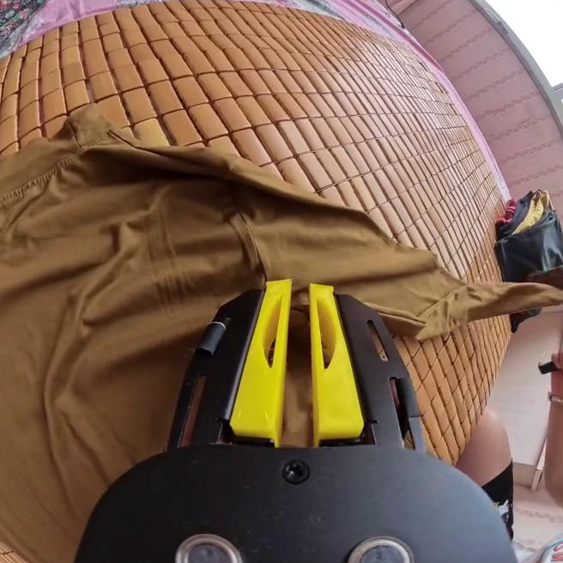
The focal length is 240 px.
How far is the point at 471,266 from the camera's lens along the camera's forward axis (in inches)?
14.64

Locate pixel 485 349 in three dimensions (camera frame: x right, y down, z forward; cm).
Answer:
(41.0, 14.0, 36.6)

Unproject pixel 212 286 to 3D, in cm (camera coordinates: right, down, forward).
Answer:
(-5.2, 0.3, 18.0)

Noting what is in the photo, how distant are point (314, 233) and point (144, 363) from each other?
0.18 meters

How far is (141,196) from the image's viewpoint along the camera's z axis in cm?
16.3

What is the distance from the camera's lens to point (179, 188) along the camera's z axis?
0.17m

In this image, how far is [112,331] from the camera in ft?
0.48

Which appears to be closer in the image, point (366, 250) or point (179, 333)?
point (179, 333)

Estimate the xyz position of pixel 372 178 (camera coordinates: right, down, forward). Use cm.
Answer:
(11.6, -13.4, 28.3)

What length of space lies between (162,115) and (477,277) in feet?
1.85

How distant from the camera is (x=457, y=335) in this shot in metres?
0.31

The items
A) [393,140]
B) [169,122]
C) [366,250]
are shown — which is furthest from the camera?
[393,140]

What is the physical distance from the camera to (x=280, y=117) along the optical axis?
239 millimetres

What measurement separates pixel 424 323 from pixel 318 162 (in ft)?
0.75

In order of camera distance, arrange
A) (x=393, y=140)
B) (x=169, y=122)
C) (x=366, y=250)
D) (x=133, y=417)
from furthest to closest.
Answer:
(x=393, y=140) > (x=366, y=250) > (x=169, y=122) > (x=133, y=417)

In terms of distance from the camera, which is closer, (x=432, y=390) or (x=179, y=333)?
(x=179, y=333)

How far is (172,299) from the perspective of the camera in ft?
0.55

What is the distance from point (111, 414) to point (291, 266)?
0.607 ft

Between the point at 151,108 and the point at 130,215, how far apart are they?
120 millimetres

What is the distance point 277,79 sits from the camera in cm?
24.8

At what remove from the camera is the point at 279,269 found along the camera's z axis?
19.9cm

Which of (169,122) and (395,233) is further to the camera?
(395,233)

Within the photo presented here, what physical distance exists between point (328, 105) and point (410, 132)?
19.9 centimetres
